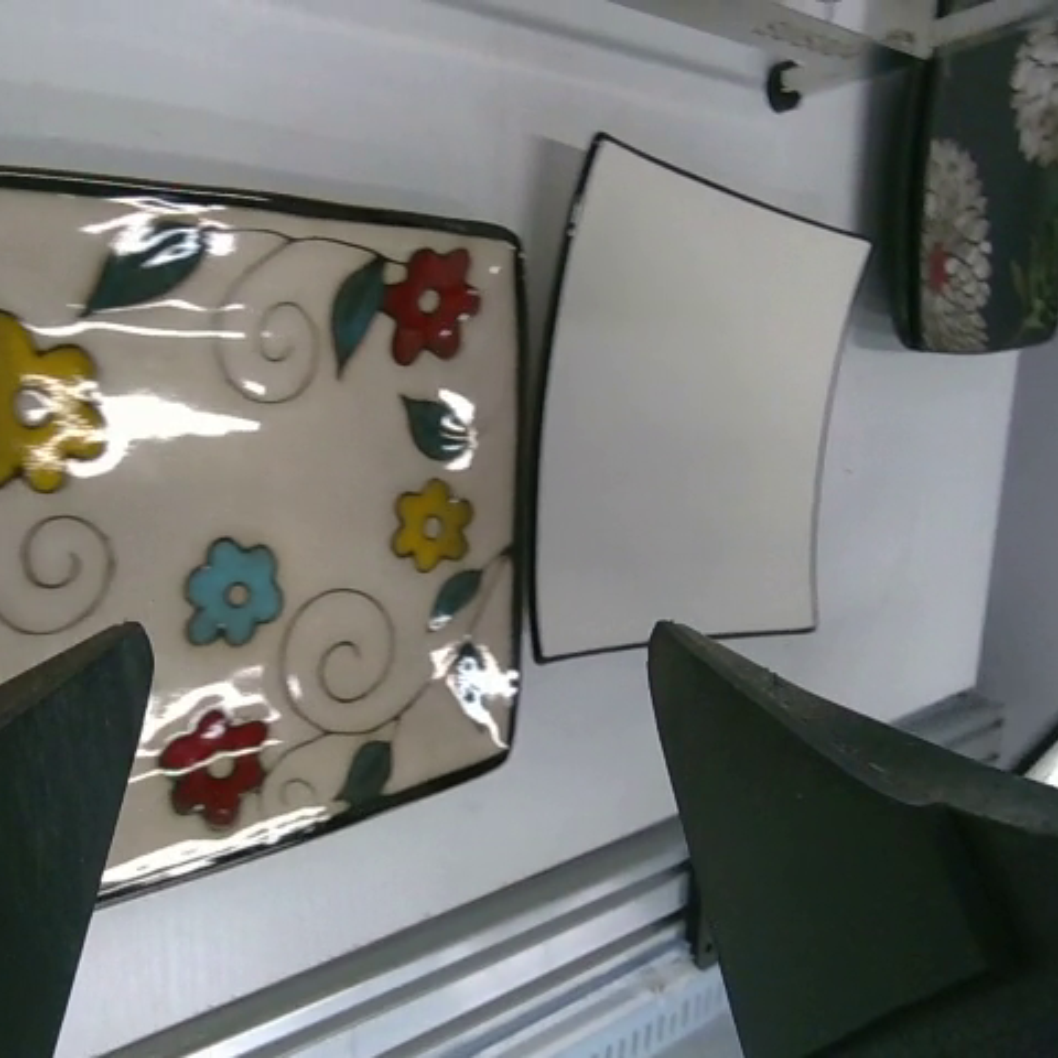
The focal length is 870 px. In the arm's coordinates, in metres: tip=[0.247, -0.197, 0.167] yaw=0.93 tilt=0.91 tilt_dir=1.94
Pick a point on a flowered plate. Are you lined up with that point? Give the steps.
Flowered plate: pixel (208, 417)
Going straight down, the gripper lands at: (146, 541)
Gap right in the picture ≈ 0.021 m
Gap up in the picture ≈ 0.038 m
Picture right, in the arm's axes = (cos(yaw), sin(yaw)) = (cos(0.93), sin(0.93)) = (0.598, 0.802)
Picture up, in the arm's axes = (-sin(yaw), cos(yaw)) = (-0.802, 0.598)
Move = gap right * picture right + gap up * picture up = 0.021 * (0.598, 0.802) + 0.038 * (-0.802, 0.598) = (-0.018, 0.040) m
Goal = tip + move = (0.247, -0.197) + (-0.018, 0.040) = (0.229, -0.157) m
Length of the move = sqrt((-0.018)^2 + 0.040^2) = 0.044 m
Lined up (within 0.02 m)? 0.044 >= 0.02, so no
